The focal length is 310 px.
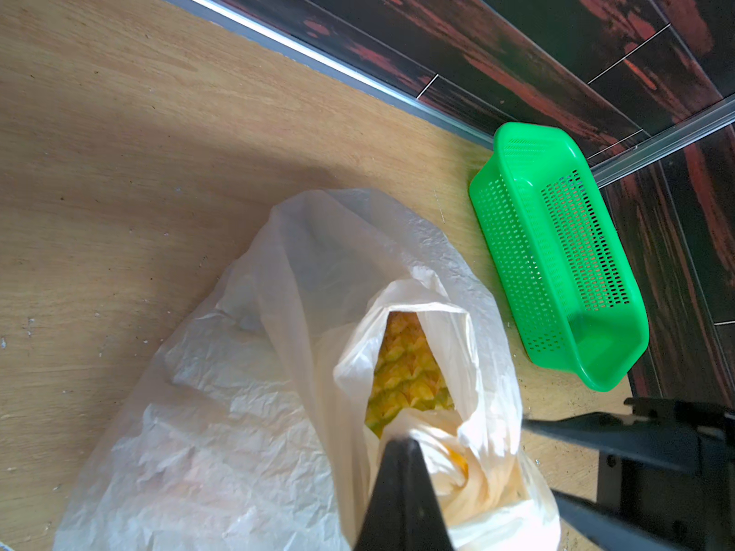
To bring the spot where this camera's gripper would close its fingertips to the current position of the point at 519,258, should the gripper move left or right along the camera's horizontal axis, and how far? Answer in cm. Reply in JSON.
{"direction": "right", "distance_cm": 20.7}

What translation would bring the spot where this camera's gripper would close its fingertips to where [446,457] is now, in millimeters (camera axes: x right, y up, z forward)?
(20, -11, 16)

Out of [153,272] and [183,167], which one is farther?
[183,167]

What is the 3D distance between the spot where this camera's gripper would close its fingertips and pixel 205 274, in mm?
253

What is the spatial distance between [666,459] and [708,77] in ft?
2.12

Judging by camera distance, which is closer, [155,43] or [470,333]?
[470,333]

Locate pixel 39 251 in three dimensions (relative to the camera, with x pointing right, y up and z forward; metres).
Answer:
(-0.233, 0.016, 0.247)

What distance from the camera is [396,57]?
0.44 metres

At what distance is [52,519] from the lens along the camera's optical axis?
0.21m

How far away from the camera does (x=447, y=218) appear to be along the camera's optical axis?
18.12 inches

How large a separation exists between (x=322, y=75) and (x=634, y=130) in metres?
0.61

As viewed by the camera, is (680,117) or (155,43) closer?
(155,43)

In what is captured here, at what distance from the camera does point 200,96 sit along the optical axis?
1.098ft

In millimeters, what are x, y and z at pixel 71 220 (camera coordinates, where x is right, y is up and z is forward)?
(-223, 39, 260)

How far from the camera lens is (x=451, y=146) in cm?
50.9

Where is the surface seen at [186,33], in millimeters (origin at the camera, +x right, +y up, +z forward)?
(-187, 237, 348)

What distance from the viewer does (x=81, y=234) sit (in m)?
0.26

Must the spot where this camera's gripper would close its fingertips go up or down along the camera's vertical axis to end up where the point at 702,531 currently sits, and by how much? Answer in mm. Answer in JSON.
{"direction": "down", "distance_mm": 62}

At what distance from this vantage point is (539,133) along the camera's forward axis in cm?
46.5

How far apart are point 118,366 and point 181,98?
0.781ft

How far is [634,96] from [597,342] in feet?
1.32

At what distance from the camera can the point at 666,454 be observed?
0.469 feet

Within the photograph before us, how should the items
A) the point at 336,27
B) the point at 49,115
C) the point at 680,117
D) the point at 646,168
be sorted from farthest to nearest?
the point at 646,168
the point at 680,117
the point at 336,27
the point at 49,115

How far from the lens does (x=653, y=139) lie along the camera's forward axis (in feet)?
1.94

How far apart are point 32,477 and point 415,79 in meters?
0.55

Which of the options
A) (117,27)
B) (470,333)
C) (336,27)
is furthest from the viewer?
(336,27)

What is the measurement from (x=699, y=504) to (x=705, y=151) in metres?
0.72
